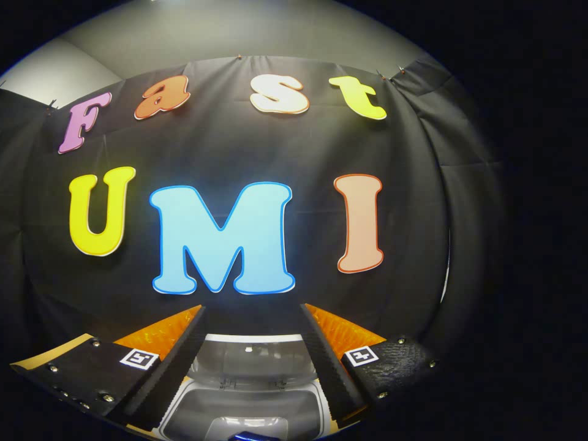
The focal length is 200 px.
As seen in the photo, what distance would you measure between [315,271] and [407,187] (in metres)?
0.429

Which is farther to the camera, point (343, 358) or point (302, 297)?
point (302, 297)

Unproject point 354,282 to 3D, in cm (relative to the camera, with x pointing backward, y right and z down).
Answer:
(-51.5, 17.8, 19.4)

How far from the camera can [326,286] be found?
0.493 m

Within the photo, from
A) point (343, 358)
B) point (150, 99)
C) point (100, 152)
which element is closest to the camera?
point (343, 358)

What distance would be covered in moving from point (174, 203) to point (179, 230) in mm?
78

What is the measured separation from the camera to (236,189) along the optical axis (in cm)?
44.8

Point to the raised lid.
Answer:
[249, 360]

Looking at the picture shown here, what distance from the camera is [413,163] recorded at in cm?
57.3

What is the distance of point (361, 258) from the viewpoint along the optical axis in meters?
0.521

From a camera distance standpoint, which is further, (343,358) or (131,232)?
(131,232)

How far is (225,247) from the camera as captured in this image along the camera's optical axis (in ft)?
1.399

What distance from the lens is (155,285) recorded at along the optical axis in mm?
376

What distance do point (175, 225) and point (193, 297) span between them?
0.211m

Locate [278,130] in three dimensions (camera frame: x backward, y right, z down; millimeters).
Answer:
(-487, -29, -281)

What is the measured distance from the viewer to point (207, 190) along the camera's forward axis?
0.432 meters

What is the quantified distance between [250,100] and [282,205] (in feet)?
1.246

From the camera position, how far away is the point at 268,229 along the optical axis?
1.496 ft
